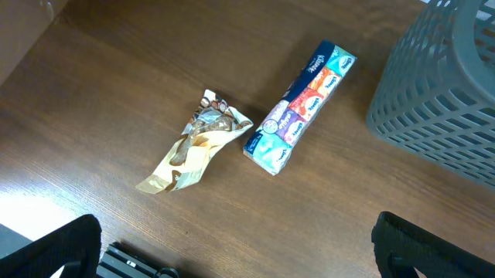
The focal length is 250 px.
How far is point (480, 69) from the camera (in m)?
0.217
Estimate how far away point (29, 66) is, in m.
0.499
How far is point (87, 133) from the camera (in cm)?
47.3
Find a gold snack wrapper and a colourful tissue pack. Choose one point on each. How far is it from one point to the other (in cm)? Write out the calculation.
Gold snack wrapper: pixel (217, 124), depth ≈ 43.2 cm
Colourful tissue pack: pixel (271, 144), depth ≈ 42.0 cm
Offset in the image plane ≈ 9.6 cm
Depth offset = 43.2 - 42.0 = 1.2 cm
Straight-line distance = sqrt(offset in the image plane^2 + depth offset^2) = sqrt(9.6^2 + 1.2^2) = 9.7 cm
